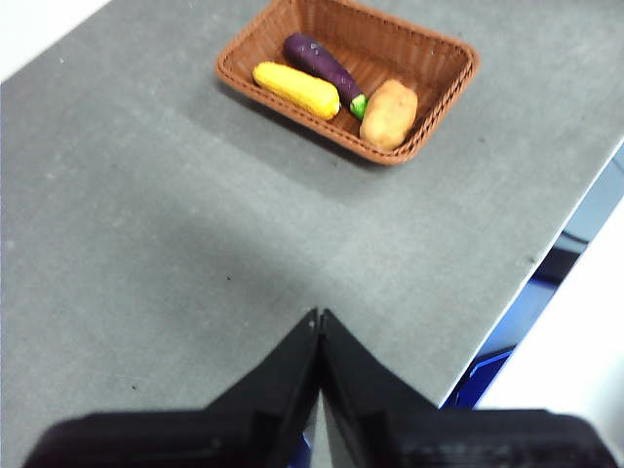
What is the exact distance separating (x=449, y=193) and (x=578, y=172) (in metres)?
0.143

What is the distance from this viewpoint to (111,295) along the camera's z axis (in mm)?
509

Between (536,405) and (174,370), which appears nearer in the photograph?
(536,405)

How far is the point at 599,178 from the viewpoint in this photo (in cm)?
49.6

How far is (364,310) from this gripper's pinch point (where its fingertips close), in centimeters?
33.8

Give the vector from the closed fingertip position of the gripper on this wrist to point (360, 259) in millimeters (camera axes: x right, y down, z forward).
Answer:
(45, 1, 355)

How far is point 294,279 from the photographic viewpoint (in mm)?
488

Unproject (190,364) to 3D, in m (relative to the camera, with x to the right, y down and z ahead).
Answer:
(-0.134, 0.135, 0.464)

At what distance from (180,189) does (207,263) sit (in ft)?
0.367

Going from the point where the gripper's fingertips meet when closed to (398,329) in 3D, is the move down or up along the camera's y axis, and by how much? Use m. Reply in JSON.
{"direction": "down", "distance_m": 0.069}

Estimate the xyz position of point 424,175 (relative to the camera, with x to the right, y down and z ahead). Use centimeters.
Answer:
(12.4, -6.9, 52.2)

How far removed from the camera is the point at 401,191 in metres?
0.517

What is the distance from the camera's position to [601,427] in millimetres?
400

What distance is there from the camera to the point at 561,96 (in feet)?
1.790

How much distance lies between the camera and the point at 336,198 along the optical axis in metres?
0.524

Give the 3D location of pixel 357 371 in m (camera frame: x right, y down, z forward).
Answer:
(0.008, 0.028, 0.091)

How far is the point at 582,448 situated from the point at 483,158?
51.0 cm

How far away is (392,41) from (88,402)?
21.41 inches

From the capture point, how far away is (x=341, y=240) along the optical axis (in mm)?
501

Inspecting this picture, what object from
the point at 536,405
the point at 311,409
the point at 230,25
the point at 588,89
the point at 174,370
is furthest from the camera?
the point at 230,25

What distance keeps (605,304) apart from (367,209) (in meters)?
0.258

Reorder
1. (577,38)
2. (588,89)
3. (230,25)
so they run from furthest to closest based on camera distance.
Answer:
(230,25)
(577,38)
(588,89)

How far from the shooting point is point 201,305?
48.9cm

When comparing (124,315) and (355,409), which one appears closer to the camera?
(355,409)

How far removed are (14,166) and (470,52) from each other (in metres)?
0.611

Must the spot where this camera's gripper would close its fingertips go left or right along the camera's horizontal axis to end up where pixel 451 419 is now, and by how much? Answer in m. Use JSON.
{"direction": "right", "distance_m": 0.017}

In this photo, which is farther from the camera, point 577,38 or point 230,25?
point 230,25
